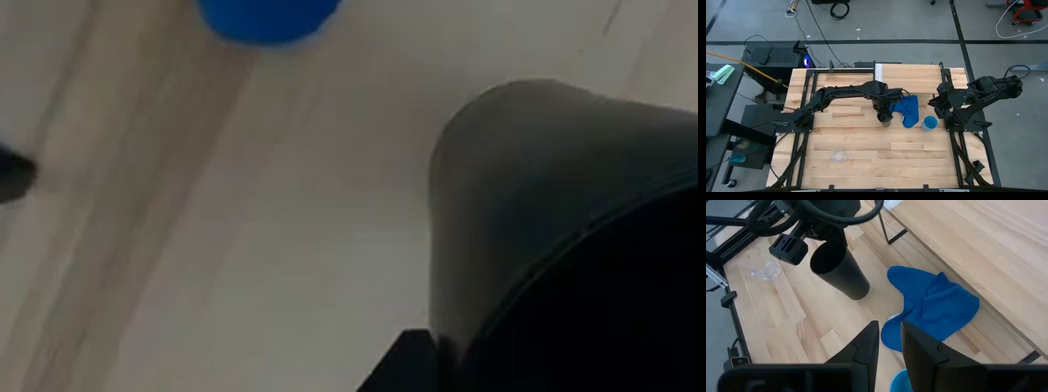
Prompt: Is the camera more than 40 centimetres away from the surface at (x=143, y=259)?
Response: no

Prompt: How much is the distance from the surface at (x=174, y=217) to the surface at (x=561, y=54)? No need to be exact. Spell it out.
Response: fourteen centimetres

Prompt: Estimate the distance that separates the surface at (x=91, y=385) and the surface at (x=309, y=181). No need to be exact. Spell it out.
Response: ten centimetres

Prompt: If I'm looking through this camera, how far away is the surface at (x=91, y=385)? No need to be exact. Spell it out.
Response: twenty-five centimetres

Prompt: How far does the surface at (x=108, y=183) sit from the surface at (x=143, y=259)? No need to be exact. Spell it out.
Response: three centimetres

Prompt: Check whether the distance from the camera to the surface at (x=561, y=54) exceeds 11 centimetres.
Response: yes

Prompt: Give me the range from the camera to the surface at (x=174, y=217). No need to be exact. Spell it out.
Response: twenty-four centimetres

